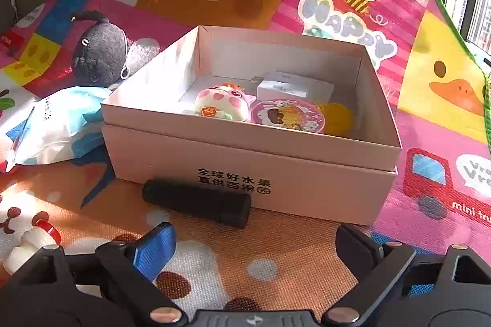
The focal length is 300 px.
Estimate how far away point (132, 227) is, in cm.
19.2
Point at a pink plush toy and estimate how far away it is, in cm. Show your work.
Position in the image: (224, 102)
Edge pixels: (196, 98), (249, 105)
Span in the image = √((249 - 196)² + (105 - 98)²) = 53 px
Actual span ≈ 4.8 cm
Depth = focal length × actual span / span in the image = 300 × 4.8 / 53 = 27.2 cm
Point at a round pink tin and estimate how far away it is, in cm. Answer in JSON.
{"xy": [287, 115], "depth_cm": 22.4}
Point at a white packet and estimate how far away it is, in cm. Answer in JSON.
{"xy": [295, 86], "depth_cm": 31.9}
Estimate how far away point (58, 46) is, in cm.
38.9
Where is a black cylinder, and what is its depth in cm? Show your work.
Position in the image: (197, 197)
Edge pixels: (192, 216), (200, 182)
Span in the image = √((200 - 192)² + (216 - 182)²) = 35 px
Actual span ≈ 2.5 cm
Depth = focal length × actual span / span in the image = 300 × 2.5 / 35 = 21.4 cm
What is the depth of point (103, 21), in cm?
32.1
